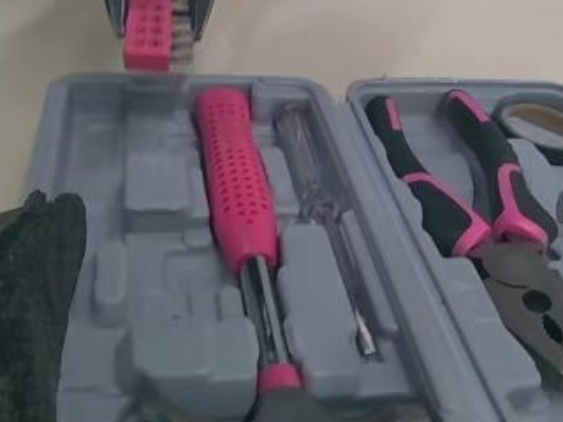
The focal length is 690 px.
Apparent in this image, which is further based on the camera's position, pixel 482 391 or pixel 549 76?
pixel 549 76

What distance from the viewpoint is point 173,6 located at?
26.7 cm

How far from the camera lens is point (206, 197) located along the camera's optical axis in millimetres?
256

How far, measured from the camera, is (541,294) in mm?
230

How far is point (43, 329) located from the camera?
0.083 meters

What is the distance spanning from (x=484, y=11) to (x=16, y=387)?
1.477 ft

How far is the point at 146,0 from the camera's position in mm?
263

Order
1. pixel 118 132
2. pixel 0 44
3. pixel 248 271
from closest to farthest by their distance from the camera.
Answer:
1. pixel 248 271
2. pixel 118 132
3. pixel 0 44

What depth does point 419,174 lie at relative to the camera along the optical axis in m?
0.273

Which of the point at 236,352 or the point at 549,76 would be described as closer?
the point at 236,352

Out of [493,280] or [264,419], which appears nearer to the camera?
[264,419]

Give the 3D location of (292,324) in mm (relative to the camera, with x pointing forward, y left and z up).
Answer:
(212, -4, -33)

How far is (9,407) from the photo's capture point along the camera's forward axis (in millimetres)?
73

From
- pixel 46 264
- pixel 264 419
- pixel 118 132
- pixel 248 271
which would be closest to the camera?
pixel 46 264

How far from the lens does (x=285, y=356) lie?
20.4 cm

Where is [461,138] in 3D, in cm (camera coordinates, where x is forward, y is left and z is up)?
(31.0, -8.0, 3.3)

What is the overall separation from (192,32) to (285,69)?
0.103 m

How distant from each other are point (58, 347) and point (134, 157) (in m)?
0.175

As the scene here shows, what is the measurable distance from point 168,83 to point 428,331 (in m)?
0.155

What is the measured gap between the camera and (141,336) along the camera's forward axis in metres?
0.202

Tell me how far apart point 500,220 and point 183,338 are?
124 mm

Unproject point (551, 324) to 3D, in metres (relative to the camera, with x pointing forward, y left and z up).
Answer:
(0.223, -0.085, -0.035)

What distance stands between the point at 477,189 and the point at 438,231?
38 mm
